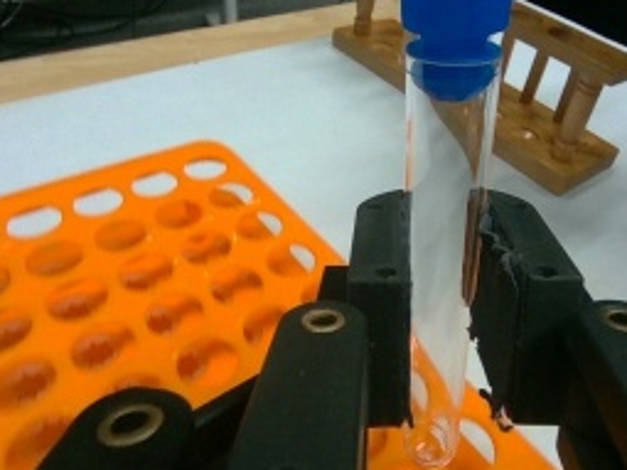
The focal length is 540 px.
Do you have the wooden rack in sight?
yes
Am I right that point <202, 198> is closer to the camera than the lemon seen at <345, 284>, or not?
This image doesn't seem to have a lemon in it.
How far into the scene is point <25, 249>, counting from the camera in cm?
roughly 20.2 cm
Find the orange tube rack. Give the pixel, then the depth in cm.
<92, 294>, 19.0 cm
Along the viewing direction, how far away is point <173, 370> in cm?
roughly 16.8 cm
